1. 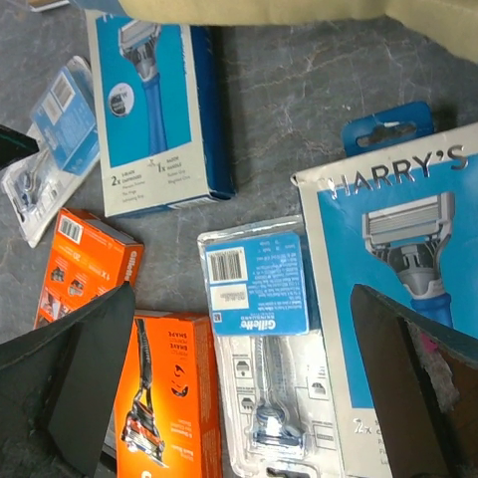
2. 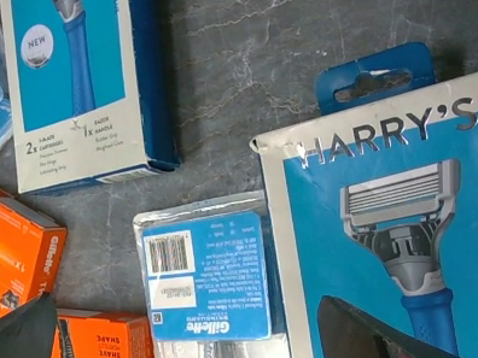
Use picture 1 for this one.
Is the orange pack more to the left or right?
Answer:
Left
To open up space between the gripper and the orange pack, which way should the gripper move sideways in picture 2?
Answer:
Right
